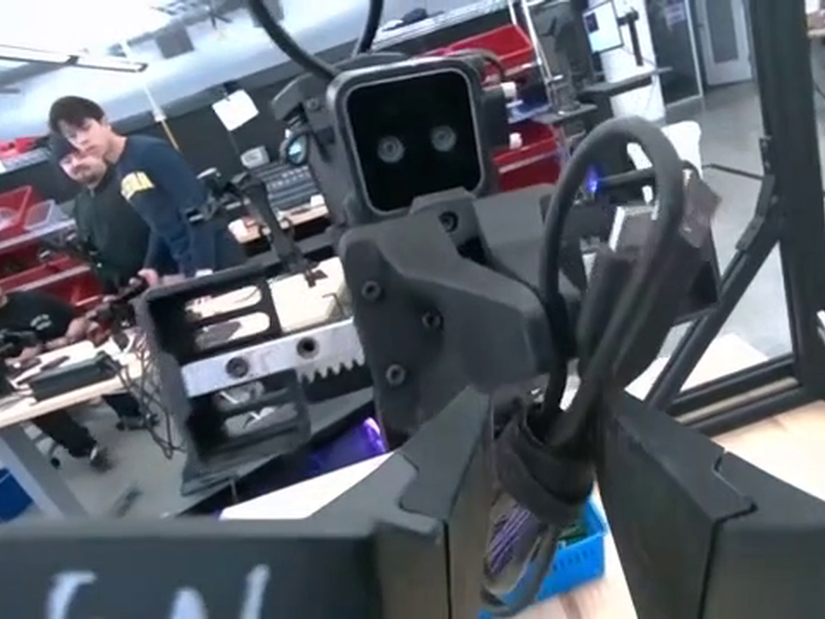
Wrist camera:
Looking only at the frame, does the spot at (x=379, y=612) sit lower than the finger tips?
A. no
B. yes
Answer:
B. yes
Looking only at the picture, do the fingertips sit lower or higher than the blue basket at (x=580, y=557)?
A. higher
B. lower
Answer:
A. higher
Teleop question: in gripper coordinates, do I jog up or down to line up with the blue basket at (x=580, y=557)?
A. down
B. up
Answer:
A. down
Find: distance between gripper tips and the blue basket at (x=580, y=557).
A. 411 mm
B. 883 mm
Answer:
A. 411 mm
